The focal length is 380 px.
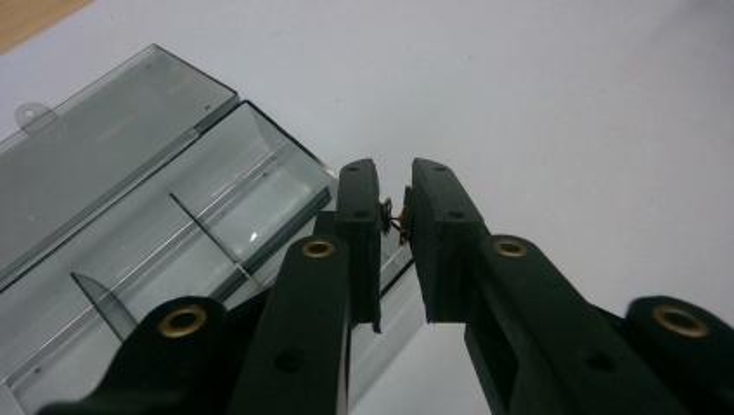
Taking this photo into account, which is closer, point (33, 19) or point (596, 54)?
point (596, 54)

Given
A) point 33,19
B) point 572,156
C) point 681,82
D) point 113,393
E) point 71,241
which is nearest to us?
point 113,393

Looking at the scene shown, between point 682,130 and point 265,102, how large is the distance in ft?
0.900

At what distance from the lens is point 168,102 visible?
0.256m

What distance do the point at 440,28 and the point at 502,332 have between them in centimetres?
26.7

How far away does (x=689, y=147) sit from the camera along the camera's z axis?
235 millimetres

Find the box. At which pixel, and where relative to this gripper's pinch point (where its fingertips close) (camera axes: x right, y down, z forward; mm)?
(175, 215), offset (-121, -2, 105)

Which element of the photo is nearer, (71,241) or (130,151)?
(71,241)

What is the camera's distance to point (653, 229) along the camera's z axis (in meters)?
0.212

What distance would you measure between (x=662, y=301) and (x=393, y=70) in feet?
0.764

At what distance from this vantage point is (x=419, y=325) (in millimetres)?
192

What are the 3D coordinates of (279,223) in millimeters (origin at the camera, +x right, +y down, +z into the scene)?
(-49, 10, 216)

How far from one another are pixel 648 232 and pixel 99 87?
36.5 cm

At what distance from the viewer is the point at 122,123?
249 millimetres

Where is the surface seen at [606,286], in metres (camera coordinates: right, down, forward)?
(0.130, 0.043, 0.199)

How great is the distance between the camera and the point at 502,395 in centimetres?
6.8

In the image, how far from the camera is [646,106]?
249 millimetres

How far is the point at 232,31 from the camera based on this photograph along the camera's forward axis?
0.284 m
